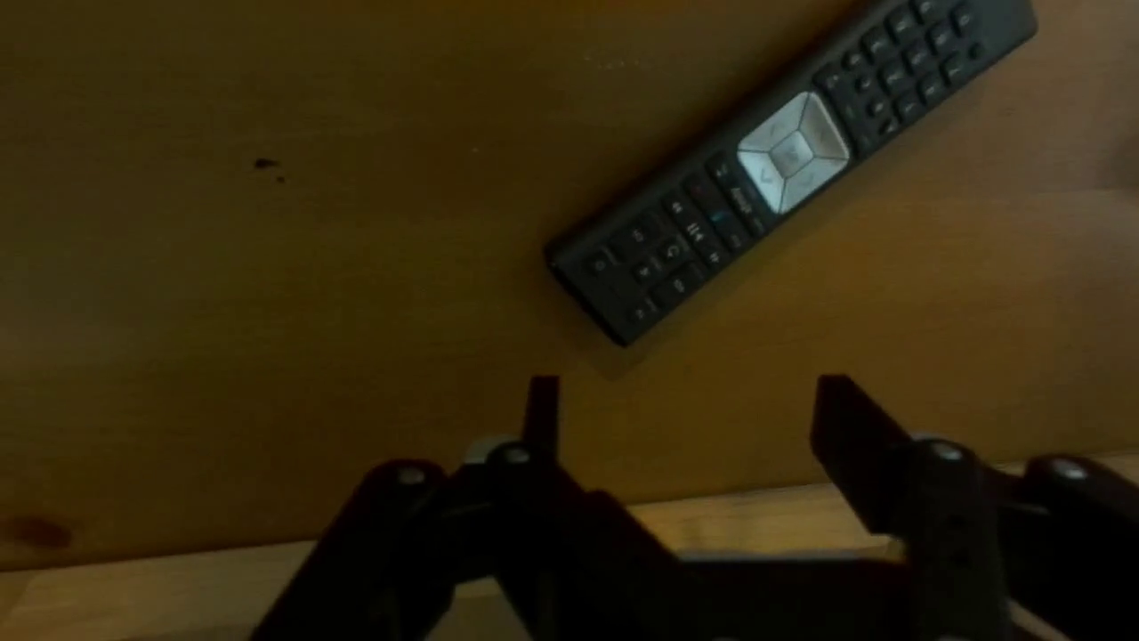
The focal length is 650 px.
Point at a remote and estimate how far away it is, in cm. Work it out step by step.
Location: (634, 261)
Edges: (759, 94), (828, 185)
Span in the image = √((828 - 759)² + (185 - 94)²) = 114 px
True span ≈ 4.3 cm
Distance = focal length · true span / span in the image = 650 · 4.3 / 114 = 24.5 cm
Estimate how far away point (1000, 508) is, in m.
0.11
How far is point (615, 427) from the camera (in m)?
0.31
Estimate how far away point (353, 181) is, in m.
0.24
